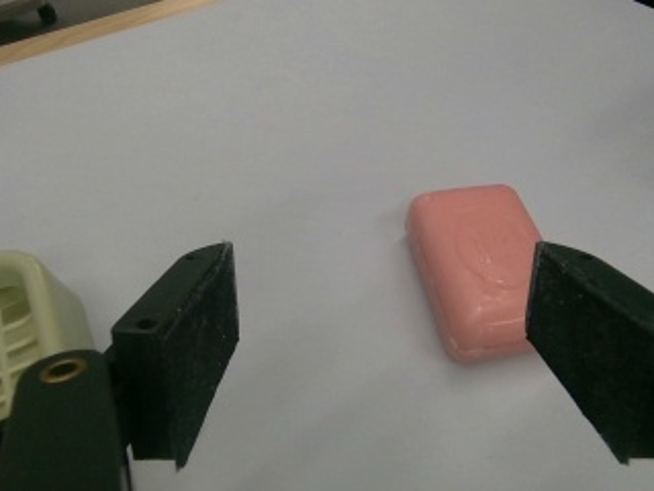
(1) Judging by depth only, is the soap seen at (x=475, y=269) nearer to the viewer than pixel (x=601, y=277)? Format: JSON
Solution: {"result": false}
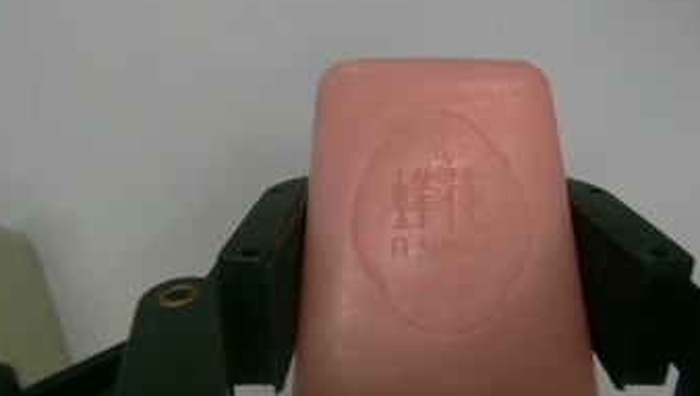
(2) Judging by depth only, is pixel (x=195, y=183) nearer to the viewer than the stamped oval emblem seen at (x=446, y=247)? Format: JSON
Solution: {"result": false}
